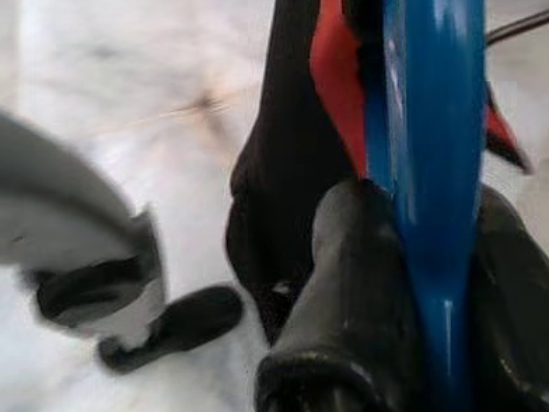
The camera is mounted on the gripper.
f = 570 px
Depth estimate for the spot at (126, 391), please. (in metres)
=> 0.758 m
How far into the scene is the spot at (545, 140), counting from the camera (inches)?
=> 33.2 in
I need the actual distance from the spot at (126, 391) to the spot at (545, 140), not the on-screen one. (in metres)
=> 0.708 m
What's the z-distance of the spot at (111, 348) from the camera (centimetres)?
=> 73.9 cm
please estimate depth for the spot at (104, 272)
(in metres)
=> 0.435 m
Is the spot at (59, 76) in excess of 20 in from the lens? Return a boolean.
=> true
